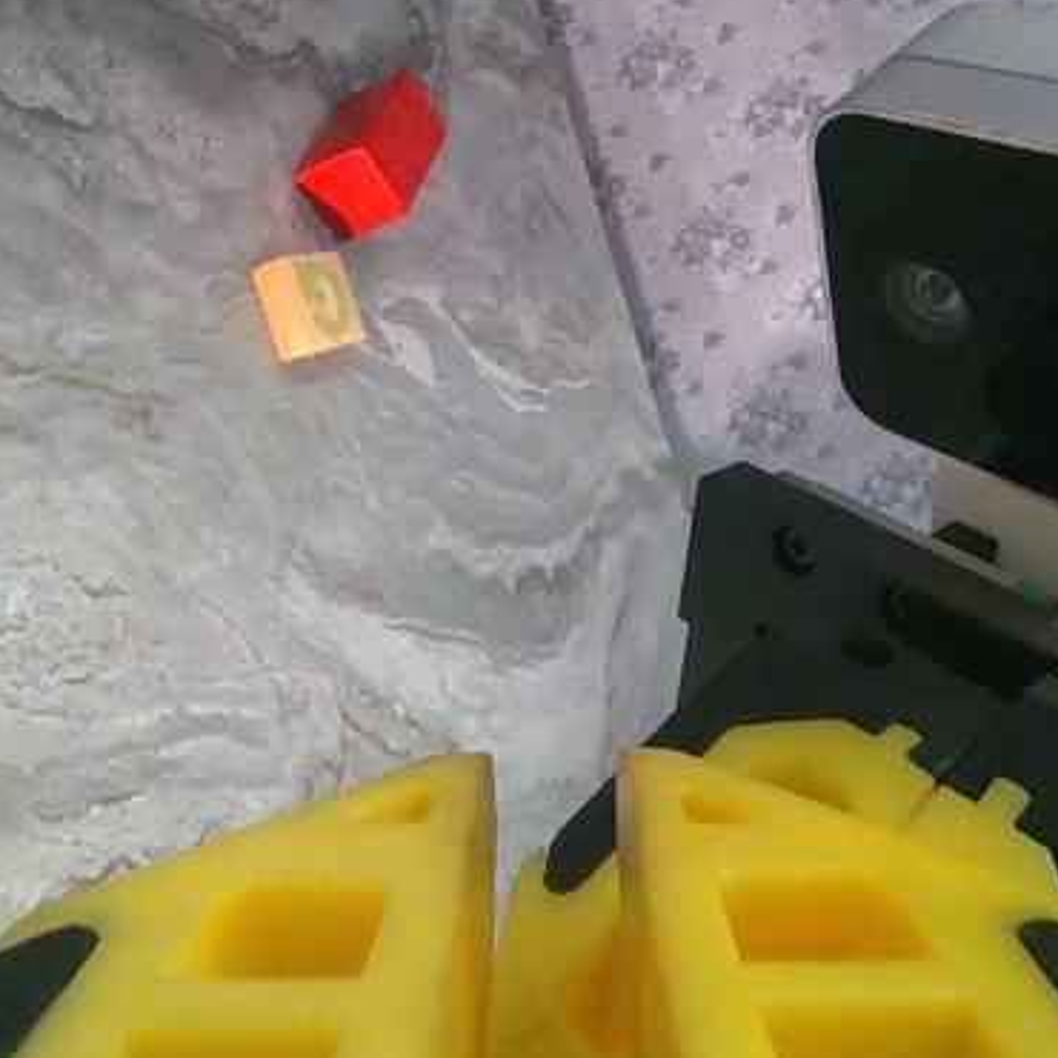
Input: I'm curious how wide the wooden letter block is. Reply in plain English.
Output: Approximately 3.0 cm.
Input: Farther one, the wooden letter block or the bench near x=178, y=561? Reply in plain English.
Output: The wooden letter block sits farther back.
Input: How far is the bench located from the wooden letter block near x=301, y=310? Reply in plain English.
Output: I'd say 8.9 cm.
